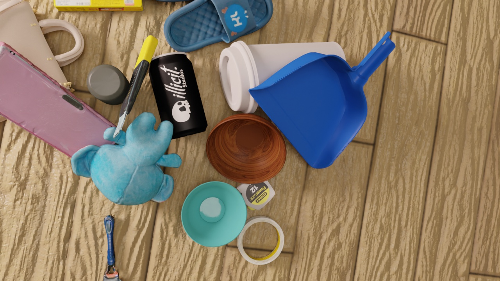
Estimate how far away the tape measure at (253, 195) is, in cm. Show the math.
Edges: (242, 183), (260, 209)
True size ≈ 6.2 cm
Size in pixels = √((260 - 242)² + (209 - 183)²) = 32 px
Focal length ≈ 360 px
Distance from the camera = focal length · true size / size in pixels = 360 · 6.2 / 32 = 69.8 cm
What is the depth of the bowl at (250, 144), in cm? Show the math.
Edges: (205, 148), (286, 148)
True size ≈ 15.2 cm
Size in pixels = 286 - 205 = 81 px
Distance from the camera = focal length · true size / size in pixels = 360 · 15.2 / 81 = 67.6 cm
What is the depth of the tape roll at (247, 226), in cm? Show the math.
Edges: (260, 215), (260, 265)
True size ≈ 9.8 cm
Size in pixels = 265 - 215 = 50 px
Distance from the camera = focal length · true size / size in pixels = 360 · 9.8 / 50 = 70.6 cm
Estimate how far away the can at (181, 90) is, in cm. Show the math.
Edges: (166, 53), (187, 135)
True size ≈ 15.5 cm
Size in pixels = √((187 - 166)² + (135 - 53)²) = 85 px
Distance from the camera = focal length · true size / size in pixels = 360 · 15.5 / 85 = 65.6 cm
